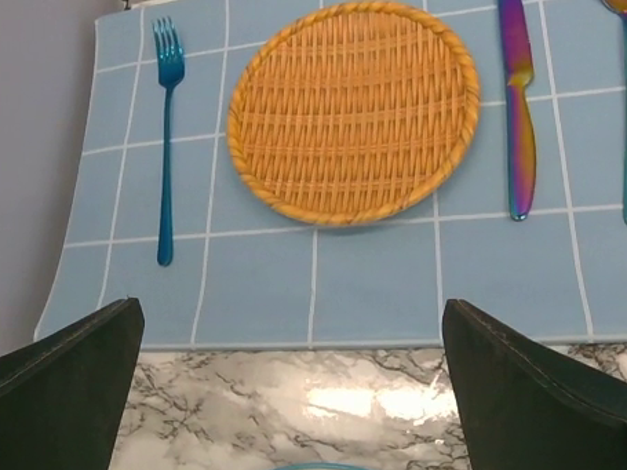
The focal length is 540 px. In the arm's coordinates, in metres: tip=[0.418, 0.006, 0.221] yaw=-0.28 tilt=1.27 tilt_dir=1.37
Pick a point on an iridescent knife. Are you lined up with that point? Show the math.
Iridescent knife: pixel (513, 29)
Where the gripper would land if lowered vertically: (384, 398)
Gap right in the image ≈ 0.107 m
Gap up in the image ≈ 0.250 m
Image right, in the arm's axes = (cos(yaw), sin(yaw)) = (cos(-0.28), sin(-0.28)) = (0.961, -0.276)
Image up, in the arm's axes = (-sin(yaw), cos(yaw)) = (0.276, 0.961)
Move = gap right · image right + gap up · image up = 0.107 · (0.961, -0.276) + 0.250 · (0.276, 0.961) = (0.172, 0.211) m
New position = tip + move = (0.418, 0.006) + (0.172, 0.211) = (0.590, 0.217) m
Length of the move = √(0.172² + 0.211²) = 0.272 m
Lined up (within 0.02 m)? 0.272 ≥ 0.02, so no
